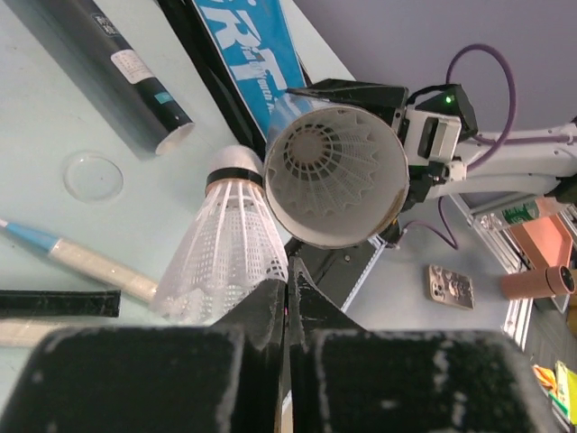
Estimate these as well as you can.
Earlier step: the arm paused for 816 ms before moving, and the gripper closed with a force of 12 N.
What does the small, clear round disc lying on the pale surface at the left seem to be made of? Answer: It seems to be made of clear plastic or glass.
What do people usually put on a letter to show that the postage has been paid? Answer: A stamp
Point (521, 194) to the white tube @ (336, 176), how far? Answer: about 799 mm
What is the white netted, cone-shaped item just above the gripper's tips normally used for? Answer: It is hit back and forth over a net in badminton.
the depth at point (558, 219)? Answer: about 1115 mm
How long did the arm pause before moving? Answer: 816 ms
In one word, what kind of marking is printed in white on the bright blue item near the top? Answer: Lettering
Of the white tube @ (336, 176) and the white shuttlecock @ (228, 242), which one is farther from the camera? Answer: the white tube
